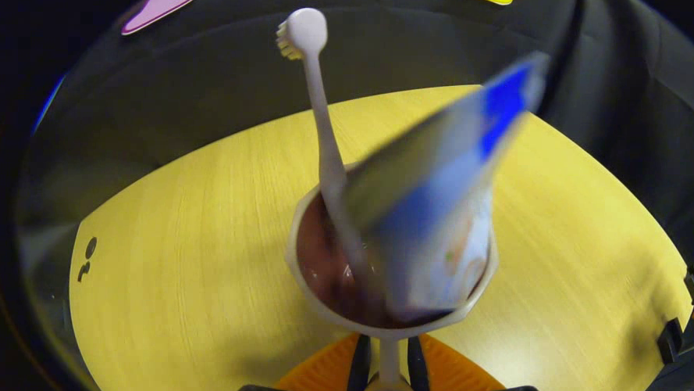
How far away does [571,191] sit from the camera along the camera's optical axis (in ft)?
0.847

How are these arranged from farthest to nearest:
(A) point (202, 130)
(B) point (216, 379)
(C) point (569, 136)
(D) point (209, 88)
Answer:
(C) point (569, 136) → (A) point (202, 130) → (D) point (209, 88) → (B) point (216, 379)

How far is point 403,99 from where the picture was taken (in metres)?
0.443

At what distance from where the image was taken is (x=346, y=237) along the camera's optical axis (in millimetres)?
99

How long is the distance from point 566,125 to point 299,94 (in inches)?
29.40

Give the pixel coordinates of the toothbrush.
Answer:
(322,132)

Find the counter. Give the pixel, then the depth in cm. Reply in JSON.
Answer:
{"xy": [205, 250], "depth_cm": 25.8}

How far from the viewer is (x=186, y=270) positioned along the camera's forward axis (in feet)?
0.792

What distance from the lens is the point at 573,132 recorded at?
0.517 meters

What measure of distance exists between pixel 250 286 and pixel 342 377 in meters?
0.173

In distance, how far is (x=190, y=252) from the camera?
0.846 feet

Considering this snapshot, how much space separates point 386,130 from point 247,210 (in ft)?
0.778

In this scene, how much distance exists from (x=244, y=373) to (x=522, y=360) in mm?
254

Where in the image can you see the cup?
[325, 268]

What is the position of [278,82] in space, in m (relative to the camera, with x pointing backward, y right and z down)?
(-0.362, -0.118, -0.210)

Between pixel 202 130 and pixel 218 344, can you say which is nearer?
pixel 218 344

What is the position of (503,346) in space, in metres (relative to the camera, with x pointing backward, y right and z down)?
(-0.147, 0.130, 0.146)

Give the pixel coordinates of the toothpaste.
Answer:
(439,195)

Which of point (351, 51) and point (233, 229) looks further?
point (351, 51)

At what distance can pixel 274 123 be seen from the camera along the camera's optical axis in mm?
429

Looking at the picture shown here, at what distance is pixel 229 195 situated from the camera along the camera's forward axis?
0.315 m
